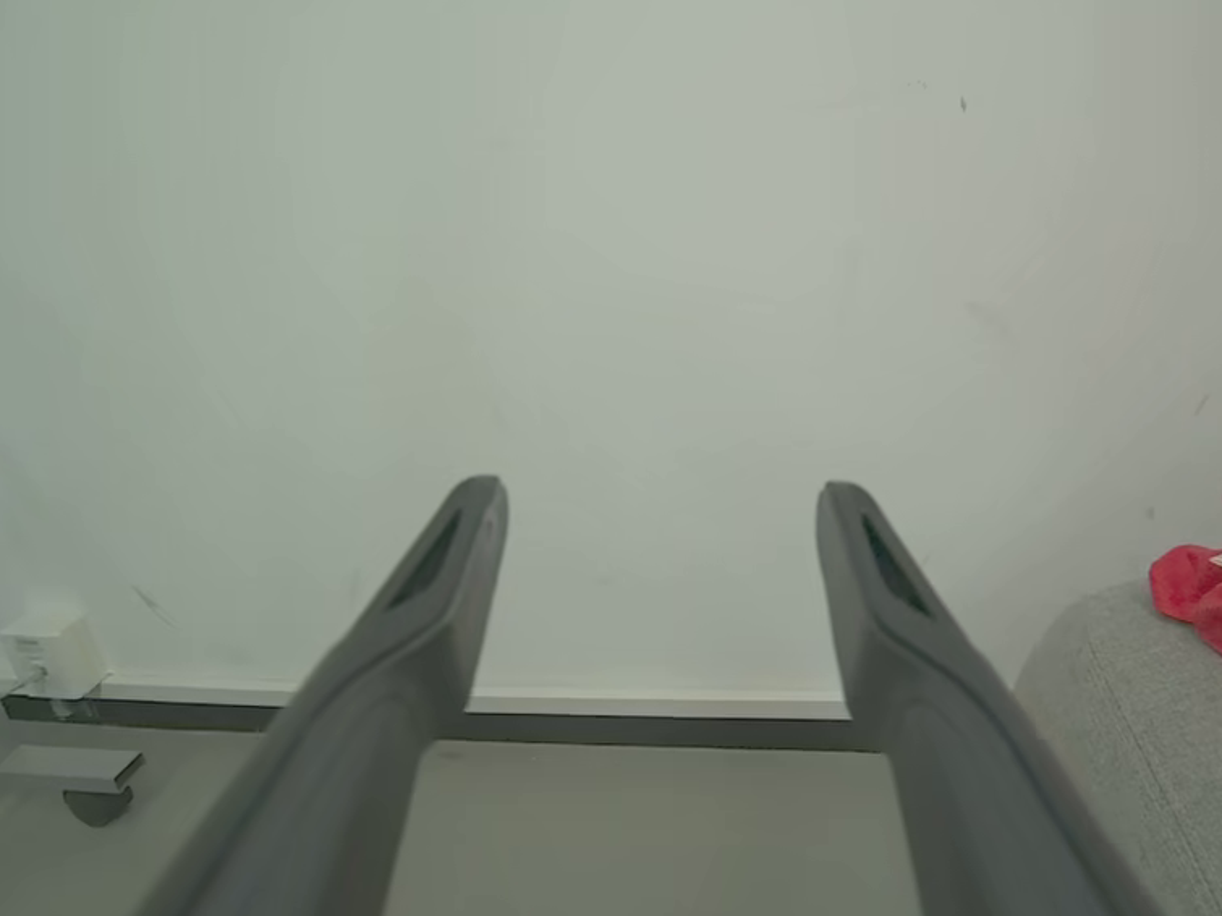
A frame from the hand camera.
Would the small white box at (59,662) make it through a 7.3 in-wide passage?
yes
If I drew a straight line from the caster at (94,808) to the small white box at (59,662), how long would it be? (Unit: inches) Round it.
about 7 in
